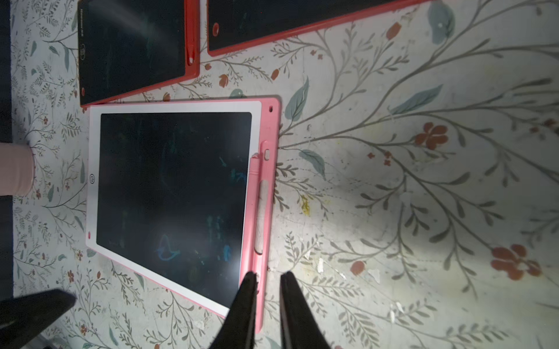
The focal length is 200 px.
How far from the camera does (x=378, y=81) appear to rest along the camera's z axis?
0.427 ft

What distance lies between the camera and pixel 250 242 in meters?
0.17

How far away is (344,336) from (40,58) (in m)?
0.58

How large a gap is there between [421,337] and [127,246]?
0.963ft

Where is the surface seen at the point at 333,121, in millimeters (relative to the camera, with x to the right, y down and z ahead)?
(45, -34, 143)

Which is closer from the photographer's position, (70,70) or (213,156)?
(213,156)

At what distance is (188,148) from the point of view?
196 mm

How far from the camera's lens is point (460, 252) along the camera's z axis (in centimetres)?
11.5

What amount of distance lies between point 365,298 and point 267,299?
0.256 ft

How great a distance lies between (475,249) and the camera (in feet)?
0.37

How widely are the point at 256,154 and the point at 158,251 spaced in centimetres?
15.6

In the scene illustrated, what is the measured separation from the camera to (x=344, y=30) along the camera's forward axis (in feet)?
0.46

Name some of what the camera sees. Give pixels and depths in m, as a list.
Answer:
- pink writing tablet [94, 169]: 0.267 m

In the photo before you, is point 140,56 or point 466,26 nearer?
point 466,26

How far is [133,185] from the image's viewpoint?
23.2 cm

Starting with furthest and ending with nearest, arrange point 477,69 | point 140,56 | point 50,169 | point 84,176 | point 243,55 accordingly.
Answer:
point 50,169, point 84,176, point 140,56, point 243,55, point 477,69

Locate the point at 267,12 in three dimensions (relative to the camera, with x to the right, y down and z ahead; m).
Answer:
(-0.003, -0.118, 0.157)

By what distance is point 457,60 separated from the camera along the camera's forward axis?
0.373 ft
